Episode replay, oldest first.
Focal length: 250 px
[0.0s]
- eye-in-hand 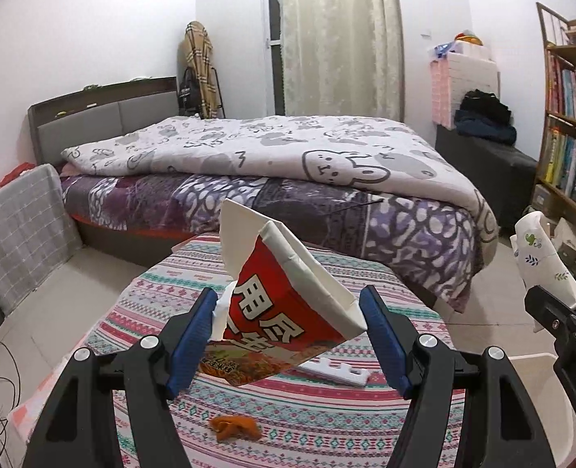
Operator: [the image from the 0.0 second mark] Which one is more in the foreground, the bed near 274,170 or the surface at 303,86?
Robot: The bed near 274,170.
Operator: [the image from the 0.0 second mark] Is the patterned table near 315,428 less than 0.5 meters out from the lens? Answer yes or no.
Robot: Yes.
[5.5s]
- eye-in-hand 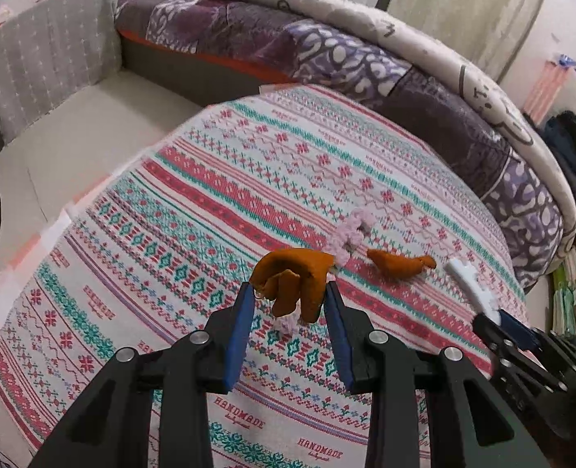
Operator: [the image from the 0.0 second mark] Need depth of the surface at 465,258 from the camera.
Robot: 0.438 meters.
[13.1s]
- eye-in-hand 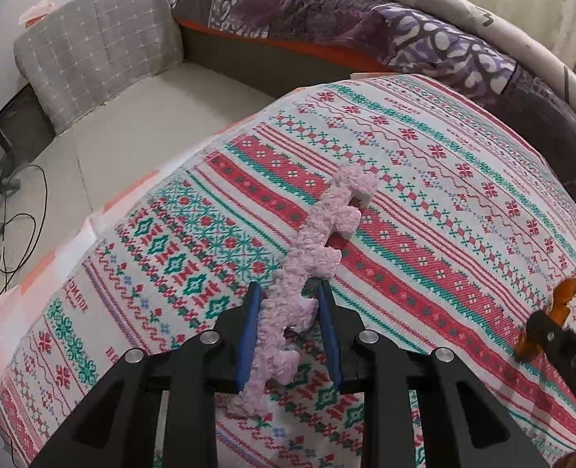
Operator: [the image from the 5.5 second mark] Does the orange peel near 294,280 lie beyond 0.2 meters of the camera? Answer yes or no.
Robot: No.
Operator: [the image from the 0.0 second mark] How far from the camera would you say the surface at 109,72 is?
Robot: 1.289 meters.
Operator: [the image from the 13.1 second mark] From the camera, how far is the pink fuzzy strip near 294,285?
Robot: 0.117 meters.
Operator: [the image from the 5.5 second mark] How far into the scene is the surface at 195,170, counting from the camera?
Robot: 0.248 meters.
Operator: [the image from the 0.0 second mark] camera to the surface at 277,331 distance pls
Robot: 0.093 meters.
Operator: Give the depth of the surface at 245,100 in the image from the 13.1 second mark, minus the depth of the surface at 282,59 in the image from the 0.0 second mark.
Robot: -1.447 meters.
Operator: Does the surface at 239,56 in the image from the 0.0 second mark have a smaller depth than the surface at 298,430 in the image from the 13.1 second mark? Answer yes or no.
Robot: No.
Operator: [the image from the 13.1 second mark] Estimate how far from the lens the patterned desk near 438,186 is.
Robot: 0.164 meters.
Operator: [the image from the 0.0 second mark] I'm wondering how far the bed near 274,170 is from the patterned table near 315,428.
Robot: 0.563 meters.
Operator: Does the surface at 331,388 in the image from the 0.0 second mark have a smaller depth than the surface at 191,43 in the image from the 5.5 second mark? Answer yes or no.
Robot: Yes.
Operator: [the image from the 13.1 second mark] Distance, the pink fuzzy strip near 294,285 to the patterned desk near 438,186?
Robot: 0.133 meters.
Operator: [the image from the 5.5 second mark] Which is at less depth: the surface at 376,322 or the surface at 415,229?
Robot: The surface at 376,322.
